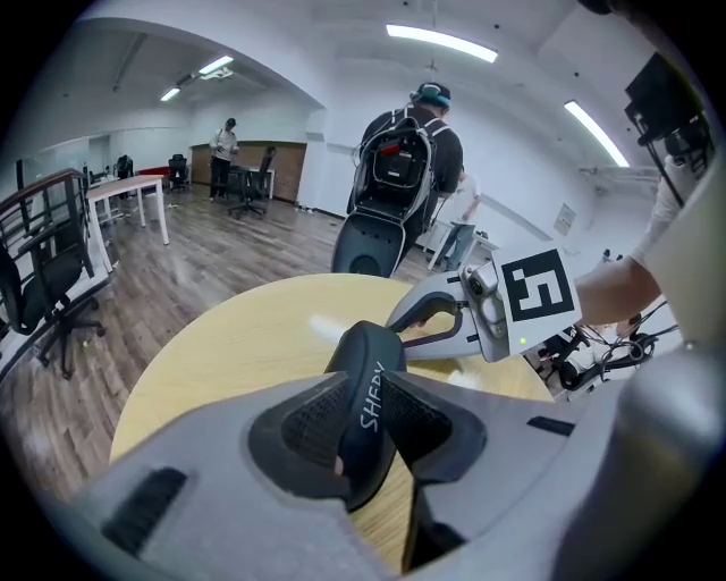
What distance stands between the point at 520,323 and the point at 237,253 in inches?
81.64

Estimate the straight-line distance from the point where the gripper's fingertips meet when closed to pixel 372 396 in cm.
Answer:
2.0

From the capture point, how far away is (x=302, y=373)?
15.0 cm

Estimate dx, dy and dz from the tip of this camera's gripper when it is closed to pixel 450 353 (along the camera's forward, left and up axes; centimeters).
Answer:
(5.0, -8.2, -1.4)

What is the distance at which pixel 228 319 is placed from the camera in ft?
0.54

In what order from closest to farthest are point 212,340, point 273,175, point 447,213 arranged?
point 212,340
point 447,213
point 273,175

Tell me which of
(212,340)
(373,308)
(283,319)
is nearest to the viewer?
(212,340)

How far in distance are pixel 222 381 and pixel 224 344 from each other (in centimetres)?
4.1

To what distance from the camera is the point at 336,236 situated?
270.6 centimetres

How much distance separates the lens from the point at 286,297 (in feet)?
0.73

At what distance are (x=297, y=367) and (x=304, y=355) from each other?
1.5 centimetres

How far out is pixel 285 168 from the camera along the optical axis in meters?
3.34

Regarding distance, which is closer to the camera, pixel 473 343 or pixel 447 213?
pixel 473 343

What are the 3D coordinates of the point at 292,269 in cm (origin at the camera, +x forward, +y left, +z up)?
(159.6, 70.0, 18.2)

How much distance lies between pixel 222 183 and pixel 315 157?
204.0cm

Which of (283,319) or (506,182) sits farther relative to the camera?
(506,182)

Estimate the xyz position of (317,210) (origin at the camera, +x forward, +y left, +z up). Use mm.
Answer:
(3671, 1073, 1788)

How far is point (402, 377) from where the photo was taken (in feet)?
0.30

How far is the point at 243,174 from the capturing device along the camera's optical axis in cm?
214.0

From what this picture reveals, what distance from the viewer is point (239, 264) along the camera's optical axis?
140.4 centimetres

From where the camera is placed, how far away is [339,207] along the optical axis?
350.0 cm

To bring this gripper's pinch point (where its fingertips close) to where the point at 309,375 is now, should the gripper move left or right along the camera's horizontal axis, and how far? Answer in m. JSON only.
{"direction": "left", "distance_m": 0.061}

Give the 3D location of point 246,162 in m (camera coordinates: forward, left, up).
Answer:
(3.312, 3.015, 3.235)

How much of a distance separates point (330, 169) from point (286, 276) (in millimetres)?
2904

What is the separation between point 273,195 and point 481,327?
193.88 inches

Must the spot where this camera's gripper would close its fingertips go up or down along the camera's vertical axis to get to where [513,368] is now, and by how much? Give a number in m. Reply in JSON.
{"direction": "down", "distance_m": 0.096}

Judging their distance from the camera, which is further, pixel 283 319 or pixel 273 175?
pixel 273 175
